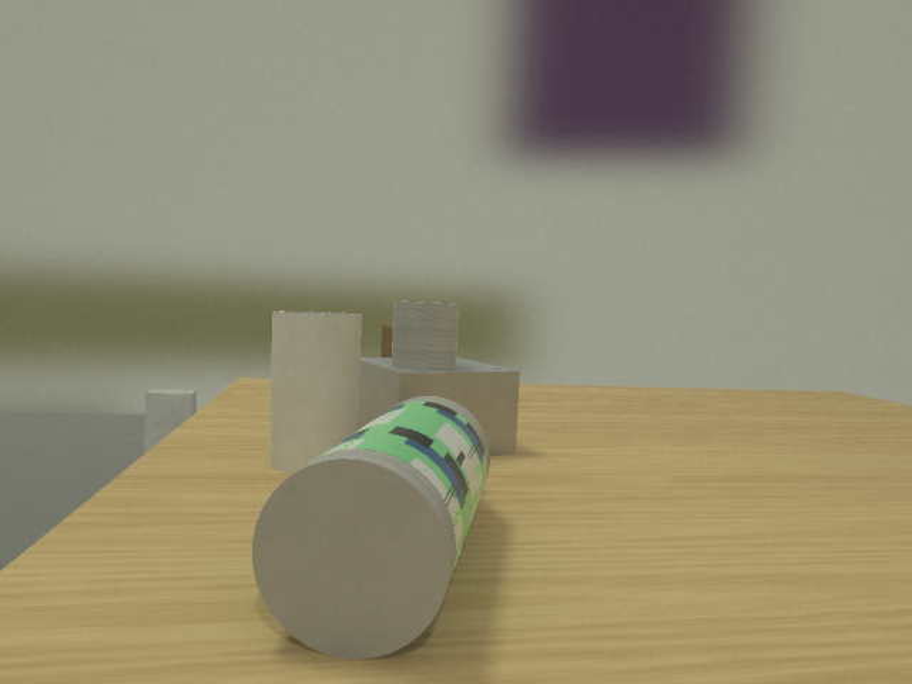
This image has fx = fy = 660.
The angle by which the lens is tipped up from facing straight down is 86°.
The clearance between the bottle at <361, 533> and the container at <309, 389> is 5.7 cm.
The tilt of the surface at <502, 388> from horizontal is 90°.
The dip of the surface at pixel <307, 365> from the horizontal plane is 90°.
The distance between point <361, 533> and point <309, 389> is 23.1 cm.
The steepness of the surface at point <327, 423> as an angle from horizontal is 90°.
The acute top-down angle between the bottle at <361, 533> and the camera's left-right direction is 82°.
